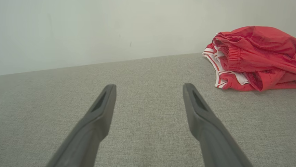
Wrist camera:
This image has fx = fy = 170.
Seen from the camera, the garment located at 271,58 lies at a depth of 25.8 cm.
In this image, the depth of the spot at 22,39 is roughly 64.9 cm.
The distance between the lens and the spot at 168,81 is 33.5 cm.
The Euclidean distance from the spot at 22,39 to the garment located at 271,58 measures 79.1 cm.
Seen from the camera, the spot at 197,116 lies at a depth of 8.5 cm.
